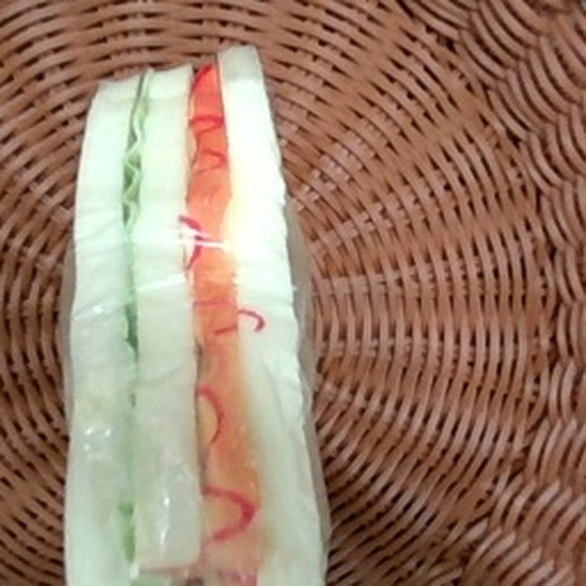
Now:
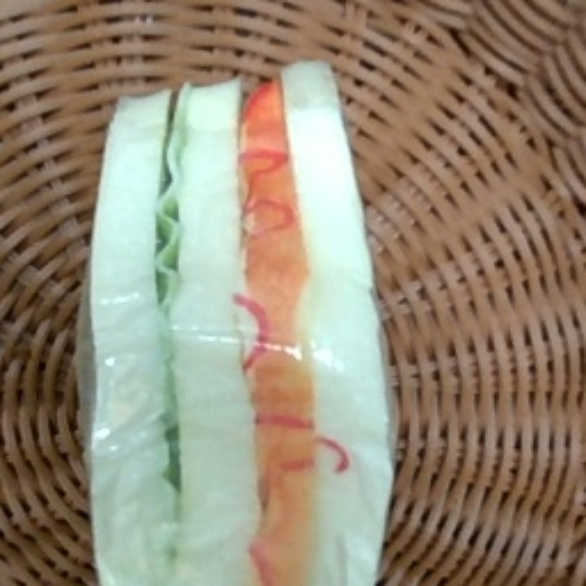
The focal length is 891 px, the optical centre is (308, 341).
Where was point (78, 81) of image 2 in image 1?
[94, 53]
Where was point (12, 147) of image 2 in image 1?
[42, 109]
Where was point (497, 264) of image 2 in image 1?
[446, 187]
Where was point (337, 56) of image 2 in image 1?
[304, 22]
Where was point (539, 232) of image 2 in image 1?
[479, 160]
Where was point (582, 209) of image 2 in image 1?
[515, 140]
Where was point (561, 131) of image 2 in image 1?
[492, 75]
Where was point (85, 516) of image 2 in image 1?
hidden
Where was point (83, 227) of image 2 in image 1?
hidden
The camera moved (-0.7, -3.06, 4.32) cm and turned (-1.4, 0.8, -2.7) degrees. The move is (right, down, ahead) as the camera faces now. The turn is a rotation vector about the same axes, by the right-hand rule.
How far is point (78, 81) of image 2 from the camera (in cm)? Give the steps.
Match in image 1: (94, 53)
Lens distortion: small
Corrected for the turn = (94, 53) rotated by (1.4, -0.8, 2.7) degrees = (93, 18)
Parallax in y = 18 - 81 = -63 px
Pixels from centre = 18 - 341 = -323 px
Depth = (focal length * move down - pixels from centre * move ahead) / parallax = (891 * (-3.06) - (-323) * 4.32) / (-63) = (-2726.46 - (-1395.36)) / (-63) = -1331.1 / (-63) = 21.1 cm
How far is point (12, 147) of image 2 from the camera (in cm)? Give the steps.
Match in image 1: (42, 109)
Lens distortion: small
Corrected for the turn = (42, 109) rotated by (1.4, -0.8, 2.7) degrees = (38, 72)
Parallax in y = 72 - 147 = -75 px
Pixels from centre = 72 - 341 = -269 px
Depth = (focal length * move down - pixels from centre * move ahead) / parallax = (891 * (-3.06) - (-269) * 4.32) / (-75) = (-2726.46 - (-1162.08)) / (-75) = -1564.38 / (-75) = 20.9 cm
